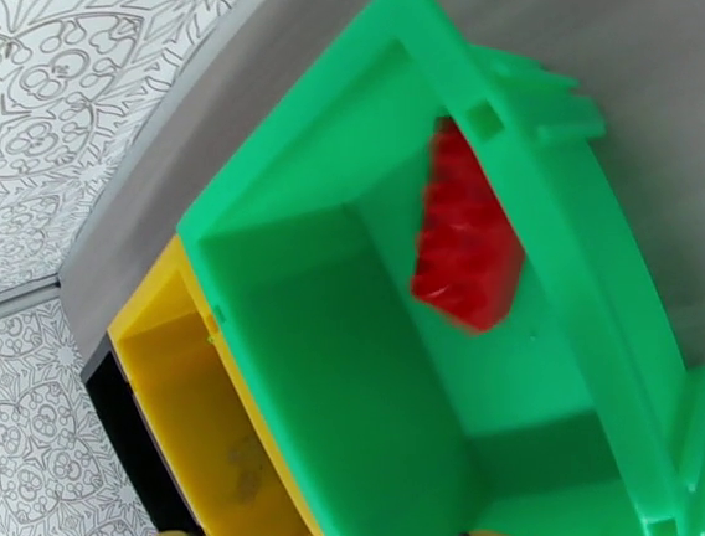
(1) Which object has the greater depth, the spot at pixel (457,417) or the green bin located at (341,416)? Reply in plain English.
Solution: Of the spot at pixel (457,417) and the green bin located at (341,416), the camera is farther from the spot at pixel (457,417).
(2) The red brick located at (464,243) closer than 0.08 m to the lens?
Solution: No
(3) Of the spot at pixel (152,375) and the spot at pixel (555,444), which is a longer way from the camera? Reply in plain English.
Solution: Of the spot at pixel (152,375) and the spot at pixel (555,444), the one with the larger depth is the spot at pixel (152,375).
